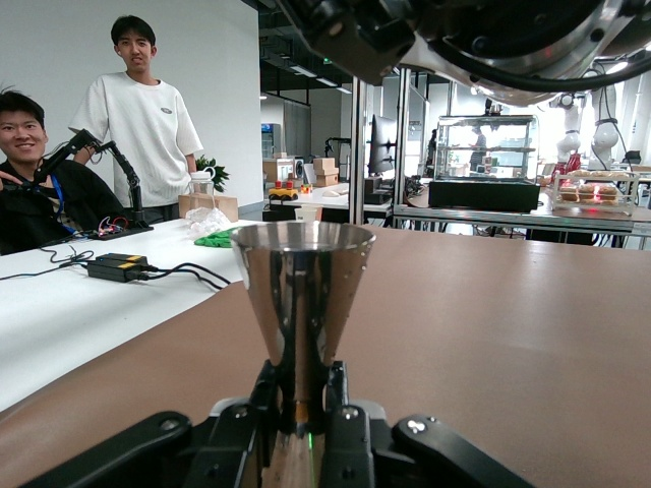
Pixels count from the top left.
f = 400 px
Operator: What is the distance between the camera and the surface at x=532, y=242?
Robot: 118.1 centimetres
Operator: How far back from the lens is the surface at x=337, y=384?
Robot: 13.9 centimetres
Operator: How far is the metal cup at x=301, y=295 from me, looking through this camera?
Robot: 10.8 centimetres
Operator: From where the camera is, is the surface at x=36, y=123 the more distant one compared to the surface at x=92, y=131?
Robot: no
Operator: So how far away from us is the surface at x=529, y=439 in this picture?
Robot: 36.4 centimetres
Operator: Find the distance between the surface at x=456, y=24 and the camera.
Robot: 22.4 centimetres
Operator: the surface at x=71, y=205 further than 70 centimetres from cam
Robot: yes
